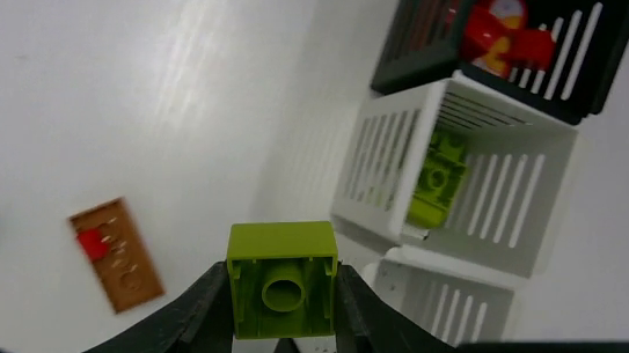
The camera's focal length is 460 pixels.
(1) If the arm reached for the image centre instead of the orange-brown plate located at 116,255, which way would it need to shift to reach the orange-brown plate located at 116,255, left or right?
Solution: Left.
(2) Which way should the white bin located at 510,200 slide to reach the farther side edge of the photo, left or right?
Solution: Left.
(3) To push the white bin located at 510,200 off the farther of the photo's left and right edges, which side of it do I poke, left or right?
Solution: Right.
